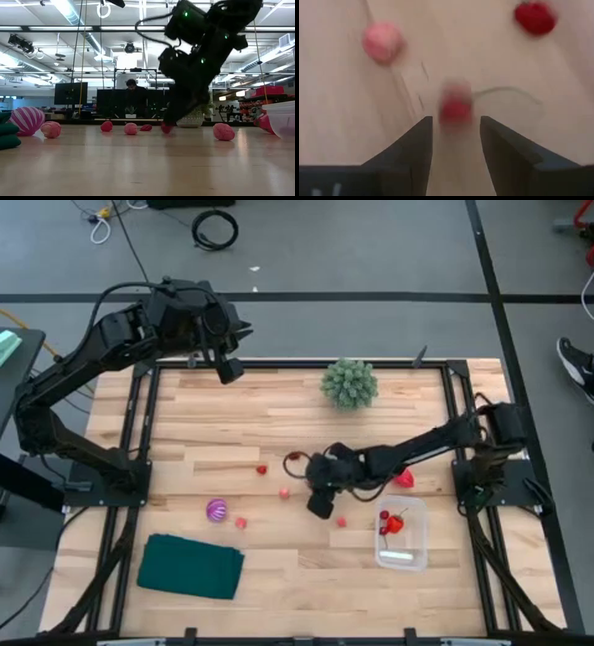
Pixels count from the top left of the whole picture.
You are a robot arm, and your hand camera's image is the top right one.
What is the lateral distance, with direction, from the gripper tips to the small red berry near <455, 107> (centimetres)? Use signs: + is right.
-0.1
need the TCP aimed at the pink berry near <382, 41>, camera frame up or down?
up
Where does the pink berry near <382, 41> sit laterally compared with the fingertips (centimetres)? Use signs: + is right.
-4.8
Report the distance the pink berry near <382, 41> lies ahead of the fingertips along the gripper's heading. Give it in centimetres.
3.1
